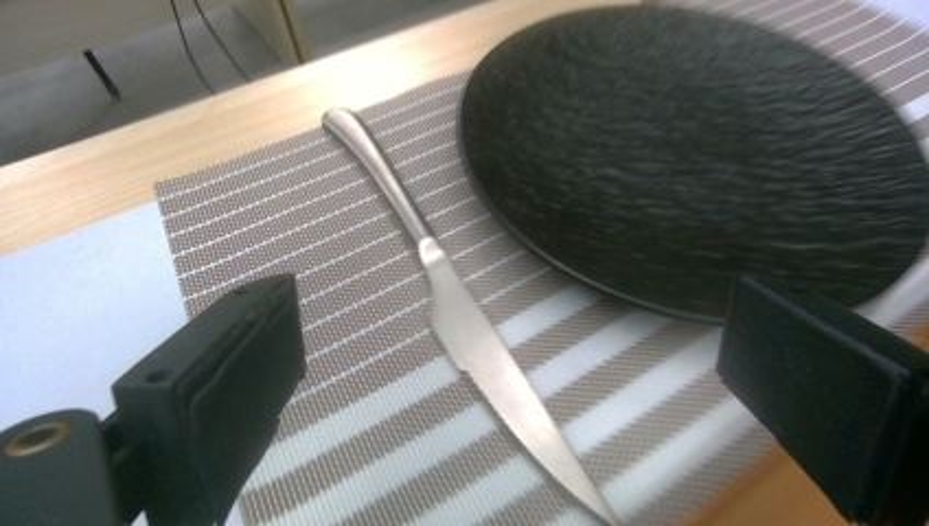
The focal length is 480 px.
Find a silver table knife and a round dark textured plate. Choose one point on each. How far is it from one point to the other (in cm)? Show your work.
Silver table knife: at (472, 329), depth ≈ 18.7 cm
Round dark textured plate: at (704, 154), depth ≈ 22.4 cm
Gap in the image plane ≈ 13.5 cm
Depth gap = 22.4 - 18.7 = 3.7 cm
Total distance = √(gap in the image plane² + depth gap²) = √(13.5² + 3.7²) = 14.0 cm
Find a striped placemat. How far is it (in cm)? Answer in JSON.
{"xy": [353, 428], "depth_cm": 16.6}
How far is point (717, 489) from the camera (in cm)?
15.5
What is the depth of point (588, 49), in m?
0.256
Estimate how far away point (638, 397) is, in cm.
17.1
